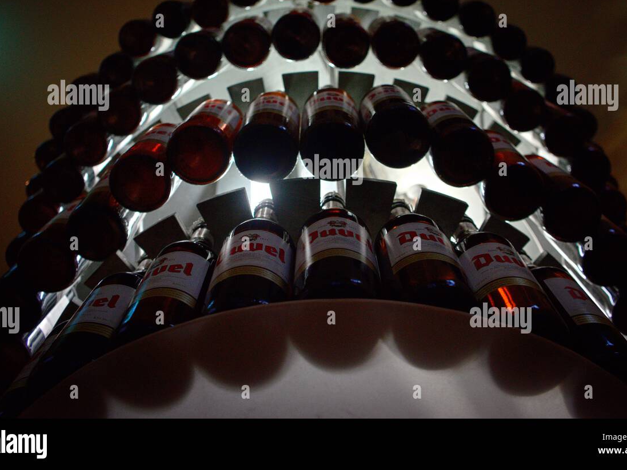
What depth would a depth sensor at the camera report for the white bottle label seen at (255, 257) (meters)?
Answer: about 0.532 metres
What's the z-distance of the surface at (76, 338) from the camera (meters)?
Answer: about 0.543 metres
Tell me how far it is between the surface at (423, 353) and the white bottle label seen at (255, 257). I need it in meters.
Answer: about 0.169 metres
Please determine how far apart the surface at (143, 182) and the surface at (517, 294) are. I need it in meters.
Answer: about 0.394 metres
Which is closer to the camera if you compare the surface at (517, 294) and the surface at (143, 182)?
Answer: the surface at (517, 294)
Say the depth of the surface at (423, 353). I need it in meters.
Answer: about 0.455 metres
